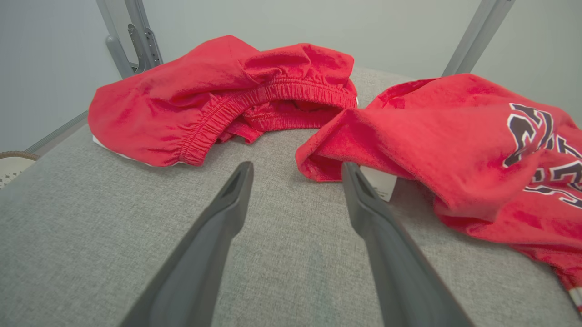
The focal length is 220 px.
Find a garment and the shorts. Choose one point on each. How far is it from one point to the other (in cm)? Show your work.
Garment: at (432, 150), depth ≈ 13.6 cm
Shorts: at (218, 91), depth ≈ 18.5 cm
Difference in the image plane ≈ 15.6 cm
Depth difference = 18.5 - 13.6 = 4.9 cm
Straight-line distance = sqrt(difference in the image plane^2 + depth difference^2) = sqrt(15.6^2 + 4.9^2) = 16.4 cm
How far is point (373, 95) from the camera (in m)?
0.281
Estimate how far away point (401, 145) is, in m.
0.134
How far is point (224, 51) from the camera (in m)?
0.217
